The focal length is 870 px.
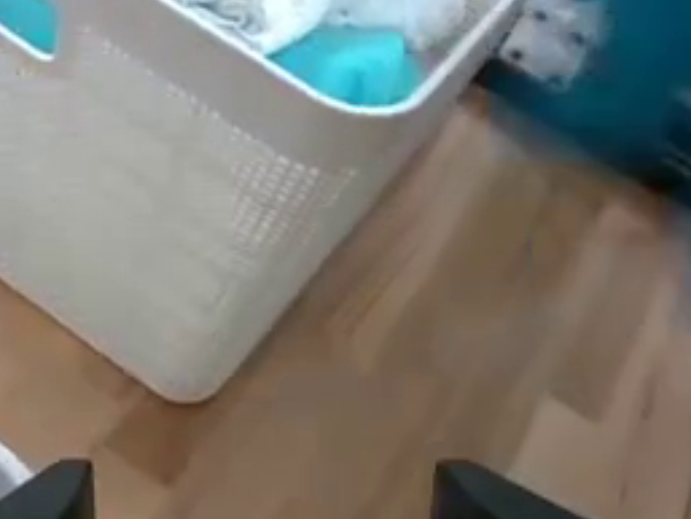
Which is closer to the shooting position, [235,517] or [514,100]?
[235,517]

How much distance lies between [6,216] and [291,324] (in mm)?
166

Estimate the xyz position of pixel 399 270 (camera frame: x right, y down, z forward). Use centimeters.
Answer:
(2.9, 0.7, 51.6)

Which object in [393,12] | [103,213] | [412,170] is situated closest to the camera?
[103,213]

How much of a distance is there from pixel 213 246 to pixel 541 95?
39.2 centimetres

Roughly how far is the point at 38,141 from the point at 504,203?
0.342 metres

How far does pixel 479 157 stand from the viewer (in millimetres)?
598

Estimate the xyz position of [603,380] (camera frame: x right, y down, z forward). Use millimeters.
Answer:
(144, 70, 520)

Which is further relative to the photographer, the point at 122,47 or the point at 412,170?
the point at 412,170

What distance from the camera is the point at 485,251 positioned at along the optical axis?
0.548 m

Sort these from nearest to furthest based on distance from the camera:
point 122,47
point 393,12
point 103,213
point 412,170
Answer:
1. point 122,47
2. point 103,213
3. point 393,12
4. point 412,170

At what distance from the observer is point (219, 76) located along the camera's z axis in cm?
24.7

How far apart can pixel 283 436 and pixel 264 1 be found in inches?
8.27

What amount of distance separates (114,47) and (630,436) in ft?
1.201

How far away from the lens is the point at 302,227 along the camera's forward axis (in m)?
0.280

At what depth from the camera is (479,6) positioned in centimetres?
58.1

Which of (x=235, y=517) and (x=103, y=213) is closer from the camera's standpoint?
(x=103, y=213)

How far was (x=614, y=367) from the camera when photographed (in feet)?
1.732

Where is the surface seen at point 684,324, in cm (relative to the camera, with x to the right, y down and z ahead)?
(20.3, 4.1, 56.9)

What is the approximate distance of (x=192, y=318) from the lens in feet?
1.115

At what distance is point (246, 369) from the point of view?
0.439 meters

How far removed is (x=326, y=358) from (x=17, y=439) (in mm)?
166

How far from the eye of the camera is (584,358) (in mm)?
525
